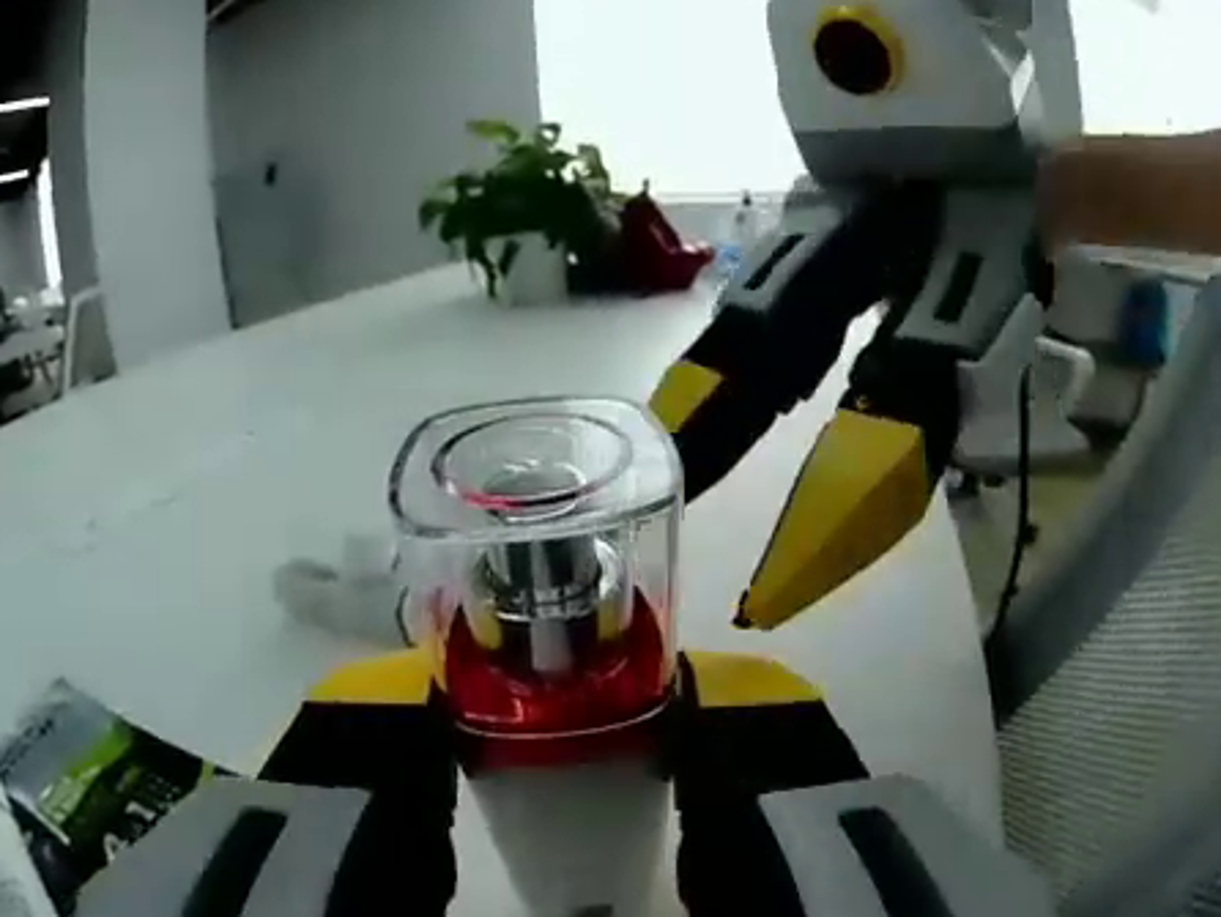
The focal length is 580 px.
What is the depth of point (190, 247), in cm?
243.3
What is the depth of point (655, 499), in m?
0.074
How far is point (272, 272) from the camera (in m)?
3.176
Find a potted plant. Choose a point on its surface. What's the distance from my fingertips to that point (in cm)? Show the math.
Where the fingertips would meet: at (554, 614), depth ≈ 12.4 cm
Potted plant: at (518, 217), depth ≈ 97.7 cm
Ahead = object depth − fingertip depth = 97.7 − 12.4 = 85.3 cm
Right of the fingertips ≈ -7.9 cm
Down from the fingertips ≈ -35.0 cm
Straight-line distance = √(ahead² + right² + down²) = √(85.3² + (-7.9)² + (-35.0)²) = 92.5 cm
